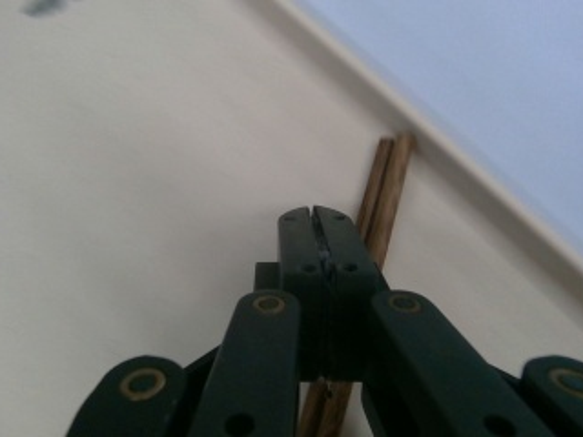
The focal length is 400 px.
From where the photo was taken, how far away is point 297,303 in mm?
72

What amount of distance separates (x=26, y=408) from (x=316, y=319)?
10.3 centimetres

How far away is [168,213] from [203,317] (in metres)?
0.033

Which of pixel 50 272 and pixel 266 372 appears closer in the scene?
pixel 266 372

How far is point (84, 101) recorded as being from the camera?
12.6 cm

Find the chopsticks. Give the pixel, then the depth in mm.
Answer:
[385,195], 112 mm

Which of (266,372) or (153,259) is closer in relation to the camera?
(266,372)

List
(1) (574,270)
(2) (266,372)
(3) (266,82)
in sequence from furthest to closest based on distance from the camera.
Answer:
(3) (266,82), (1) (574,270), (2) (266,372)

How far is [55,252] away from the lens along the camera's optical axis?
4.84 inches

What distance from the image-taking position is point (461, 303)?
10.8 centimetres

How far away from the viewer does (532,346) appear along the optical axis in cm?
10.5

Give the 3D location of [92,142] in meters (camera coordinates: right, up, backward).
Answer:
(-0.064, 0.024, -0.125)

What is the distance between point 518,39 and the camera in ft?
0.382

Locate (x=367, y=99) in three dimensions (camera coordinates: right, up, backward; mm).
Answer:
(21, 34, -112)

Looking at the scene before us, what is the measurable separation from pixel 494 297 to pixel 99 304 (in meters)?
0.114

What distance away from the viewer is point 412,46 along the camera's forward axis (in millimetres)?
119

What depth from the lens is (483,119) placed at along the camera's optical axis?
0.377 ft

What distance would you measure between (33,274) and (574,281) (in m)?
0.155
